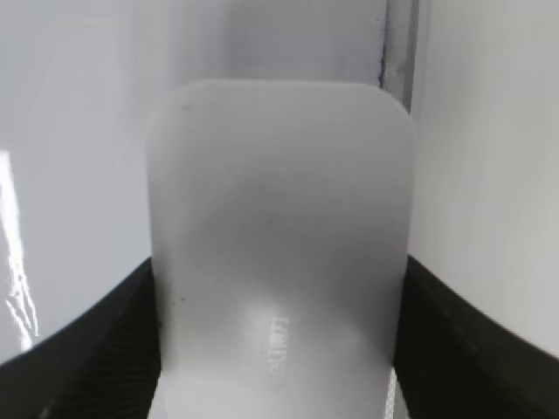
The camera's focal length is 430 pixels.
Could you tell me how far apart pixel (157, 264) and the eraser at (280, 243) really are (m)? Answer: ~0.031 m.
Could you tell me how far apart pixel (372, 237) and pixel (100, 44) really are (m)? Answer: ~0.158 m.
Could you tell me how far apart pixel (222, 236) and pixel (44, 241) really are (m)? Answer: ~0.154 m.
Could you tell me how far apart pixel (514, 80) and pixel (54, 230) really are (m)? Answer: ~0.234 m.
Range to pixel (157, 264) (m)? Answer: ~0.106 m.
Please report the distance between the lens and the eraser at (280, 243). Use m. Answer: ~0.104 m.
